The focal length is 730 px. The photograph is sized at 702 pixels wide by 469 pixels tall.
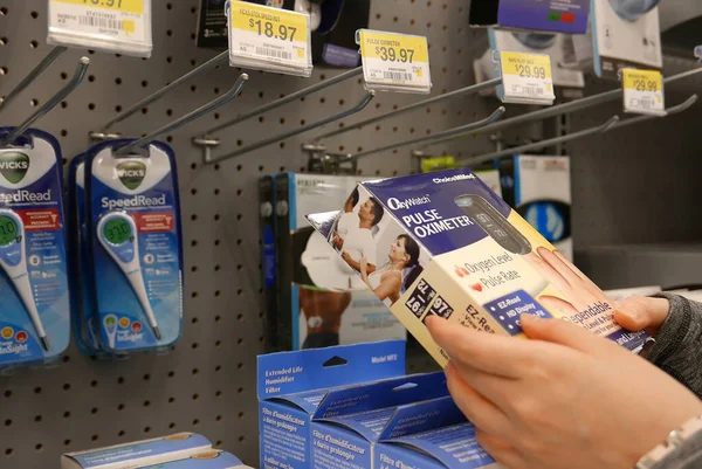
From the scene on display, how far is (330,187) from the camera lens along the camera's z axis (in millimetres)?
1165

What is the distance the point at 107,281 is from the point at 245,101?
40 cm

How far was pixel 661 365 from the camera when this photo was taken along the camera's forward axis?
830mm

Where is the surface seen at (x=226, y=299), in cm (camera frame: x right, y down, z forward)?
(-20, 10, 116)

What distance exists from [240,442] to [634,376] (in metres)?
0.75

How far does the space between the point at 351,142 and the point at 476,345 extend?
0.75 m

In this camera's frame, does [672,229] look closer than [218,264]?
No

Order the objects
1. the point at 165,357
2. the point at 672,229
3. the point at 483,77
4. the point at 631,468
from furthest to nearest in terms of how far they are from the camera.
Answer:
the point at 672,229
the point at 483,77
the point at 165,357
the point at 631,468

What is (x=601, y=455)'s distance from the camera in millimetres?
596

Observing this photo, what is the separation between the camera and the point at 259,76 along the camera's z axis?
1203mm

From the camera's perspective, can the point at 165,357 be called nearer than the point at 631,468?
No

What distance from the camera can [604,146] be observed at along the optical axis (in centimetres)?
174

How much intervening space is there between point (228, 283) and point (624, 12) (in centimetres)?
84

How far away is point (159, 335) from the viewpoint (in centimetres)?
96

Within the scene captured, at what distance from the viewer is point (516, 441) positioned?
633 mm

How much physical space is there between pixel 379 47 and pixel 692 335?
49 cm

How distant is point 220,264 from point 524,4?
64cm

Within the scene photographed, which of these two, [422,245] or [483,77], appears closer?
[422,245]

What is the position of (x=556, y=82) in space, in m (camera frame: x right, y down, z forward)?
(0.41, -0.30, 1.46)

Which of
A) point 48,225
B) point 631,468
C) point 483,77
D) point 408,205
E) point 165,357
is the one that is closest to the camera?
point 631,468

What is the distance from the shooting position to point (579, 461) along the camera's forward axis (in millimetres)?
609

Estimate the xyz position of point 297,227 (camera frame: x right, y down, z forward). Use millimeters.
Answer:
(-82, -11, 1119)

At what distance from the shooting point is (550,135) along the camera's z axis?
1.59 metres
